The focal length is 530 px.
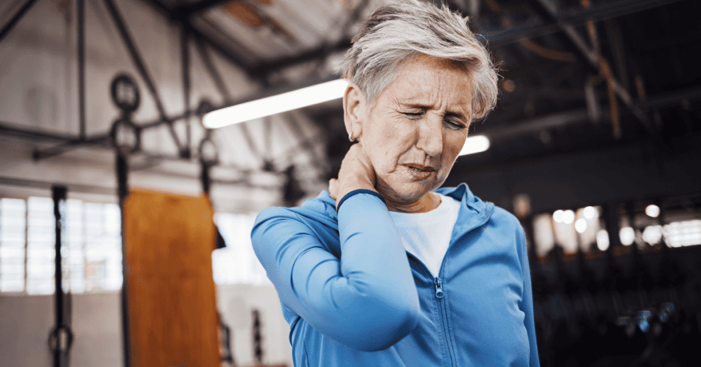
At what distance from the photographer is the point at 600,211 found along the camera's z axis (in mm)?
8031

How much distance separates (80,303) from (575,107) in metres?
8.46

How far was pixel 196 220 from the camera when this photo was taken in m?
6.60

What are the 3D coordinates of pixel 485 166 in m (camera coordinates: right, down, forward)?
(3.07, -0.40, 12.12)

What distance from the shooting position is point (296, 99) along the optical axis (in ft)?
14.7

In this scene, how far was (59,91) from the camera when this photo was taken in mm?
6434

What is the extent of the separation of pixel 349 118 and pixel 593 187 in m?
11.2

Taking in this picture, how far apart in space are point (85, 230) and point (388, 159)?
665cm

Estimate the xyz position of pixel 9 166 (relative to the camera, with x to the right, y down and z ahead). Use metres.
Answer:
(-3.77, -0.19, 5.88)

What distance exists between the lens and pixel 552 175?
11.4 m

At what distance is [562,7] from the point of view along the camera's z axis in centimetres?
551

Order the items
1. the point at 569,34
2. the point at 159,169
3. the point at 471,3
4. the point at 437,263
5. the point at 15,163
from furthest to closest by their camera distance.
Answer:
1. the point at 159,169
2. the point at 15,163
3. the point at 569,34
4. the point at 471,3
5. the point at 437,263

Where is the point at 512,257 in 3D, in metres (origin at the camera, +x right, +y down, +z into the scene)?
(0.32, 0.15, 1.05)

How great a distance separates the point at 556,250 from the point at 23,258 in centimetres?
695

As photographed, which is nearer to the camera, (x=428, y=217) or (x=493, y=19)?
(x=428, y=217)

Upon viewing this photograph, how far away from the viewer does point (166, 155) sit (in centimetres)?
718

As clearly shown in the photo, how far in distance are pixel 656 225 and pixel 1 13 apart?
8.96 m

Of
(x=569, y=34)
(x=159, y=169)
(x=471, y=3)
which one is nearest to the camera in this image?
(x=471, y=3)

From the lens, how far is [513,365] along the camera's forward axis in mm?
948

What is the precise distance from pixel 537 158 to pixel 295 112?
17.4 ft

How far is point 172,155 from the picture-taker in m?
7.83

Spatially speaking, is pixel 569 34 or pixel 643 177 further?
pixel 643 177

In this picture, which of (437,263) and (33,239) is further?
(33,239)
